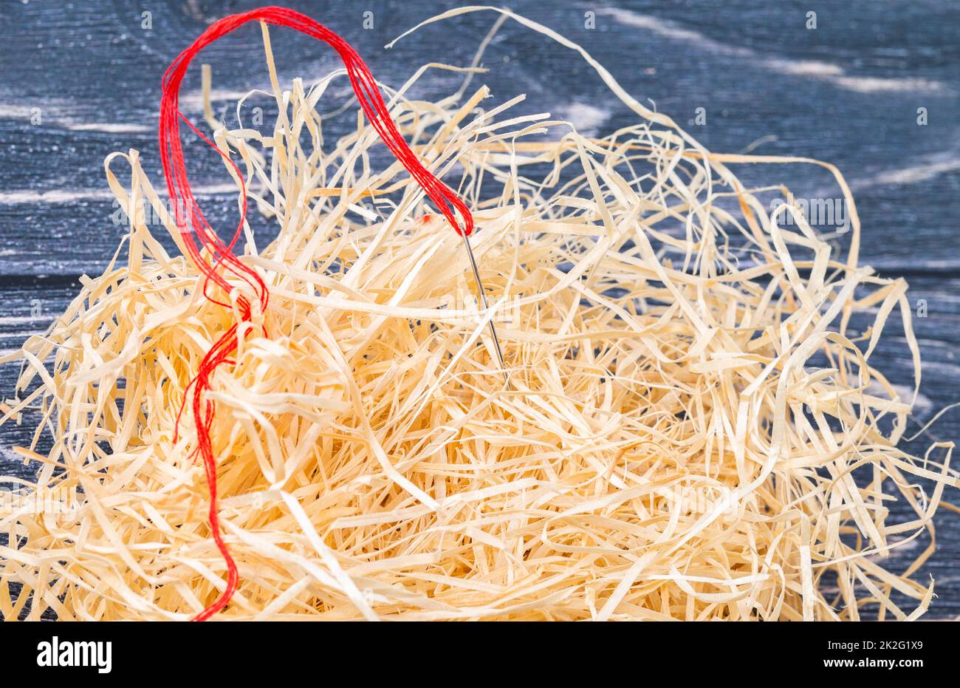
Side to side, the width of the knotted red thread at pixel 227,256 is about 77 millimeters.
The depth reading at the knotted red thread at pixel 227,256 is 273 millimeters.
